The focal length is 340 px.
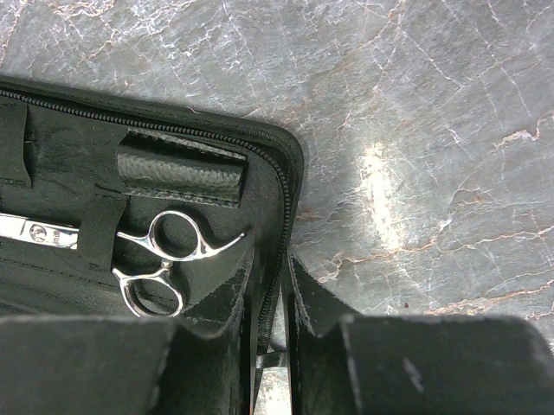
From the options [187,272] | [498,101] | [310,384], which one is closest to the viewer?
[310,384]

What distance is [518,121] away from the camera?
129 millimetres

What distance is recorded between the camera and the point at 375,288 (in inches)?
6.06

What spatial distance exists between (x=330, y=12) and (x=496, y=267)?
4.96 inches

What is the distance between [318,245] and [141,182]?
82 mm

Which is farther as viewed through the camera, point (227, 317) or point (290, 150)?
point (290, 150)

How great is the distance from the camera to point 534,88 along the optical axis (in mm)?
126

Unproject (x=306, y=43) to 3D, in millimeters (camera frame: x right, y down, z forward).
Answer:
(12, -65, 133)

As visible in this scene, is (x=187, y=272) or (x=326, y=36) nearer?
(x=326, y=36)

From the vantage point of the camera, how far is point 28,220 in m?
0.160

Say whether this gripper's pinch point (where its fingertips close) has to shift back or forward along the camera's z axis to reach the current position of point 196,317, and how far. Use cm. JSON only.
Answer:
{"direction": "back", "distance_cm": 7.3}

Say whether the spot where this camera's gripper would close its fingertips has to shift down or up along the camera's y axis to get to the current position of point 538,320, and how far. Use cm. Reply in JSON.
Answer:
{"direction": "down", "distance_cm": 2.8}

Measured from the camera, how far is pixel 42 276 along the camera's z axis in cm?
17.2

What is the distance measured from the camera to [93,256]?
156 mm

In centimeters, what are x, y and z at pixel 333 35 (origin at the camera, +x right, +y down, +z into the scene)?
(2.3, -6.7, 13.1)

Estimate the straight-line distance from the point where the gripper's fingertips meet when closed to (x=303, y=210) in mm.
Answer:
24

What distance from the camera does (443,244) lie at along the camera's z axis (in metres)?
0.145

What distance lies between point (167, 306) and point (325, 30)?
14.4 centimetres

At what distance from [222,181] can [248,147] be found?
1.8cm

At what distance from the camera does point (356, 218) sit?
0.484 ft

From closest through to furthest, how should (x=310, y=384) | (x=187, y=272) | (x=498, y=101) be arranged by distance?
1. (x=310, y=384)
2. (x=498, y=101)
3. (x=187, y=272)

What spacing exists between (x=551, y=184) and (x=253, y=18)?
0.446 ft

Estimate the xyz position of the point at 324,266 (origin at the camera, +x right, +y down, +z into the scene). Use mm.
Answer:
(22, 27, 155)

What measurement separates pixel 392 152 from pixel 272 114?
52 mm

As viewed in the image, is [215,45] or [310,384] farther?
[215,45]

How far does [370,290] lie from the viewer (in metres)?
0.154

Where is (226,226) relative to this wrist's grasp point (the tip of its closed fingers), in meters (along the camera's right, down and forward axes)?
(-0.020, -0.013, 0.004)
